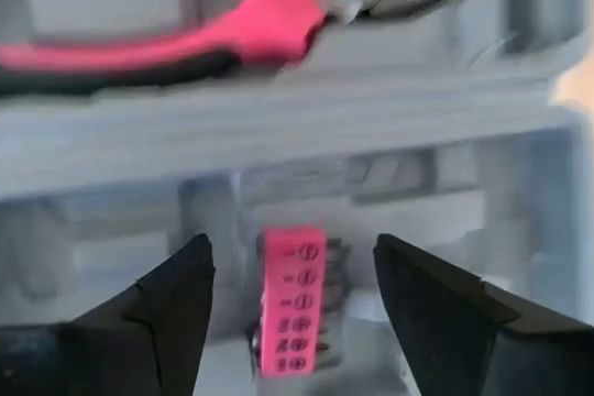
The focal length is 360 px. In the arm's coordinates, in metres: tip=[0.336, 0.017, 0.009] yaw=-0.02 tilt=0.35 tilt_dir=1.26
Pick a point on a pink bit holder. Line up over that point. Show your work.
Pink bit holder: pixel (290, 290)
Where the gripper would land: (299, 257)
Gap right in the image ≈ -0.003 m
Gap up in the image ≈ -0.009 m
Image right, in the arm's axes = (cos(yaw), sin(yaw)) = (cos(-0.02), sin(-0.02)) = (1.000, -0.020)
Image up, in the arm's axes = (-sin(yaw), cos(yaw)) = (0.020, 1.000)
Move = gap right · image right + gap up · image up = -0.003 · (1.000, -0.020) + (-0.009) · (0.020, 1.000) = (-0.003, -0.009) m
New position = tip + move = (0.336, 0.017) + (-0.003, -0.009) = (0.333, 0.008) m
Length of the move = √((-0.003)² + (-0.009)²) = 0.009 m
Lined up already (within 0.02 m)? 0.009 < 0.02, so yes
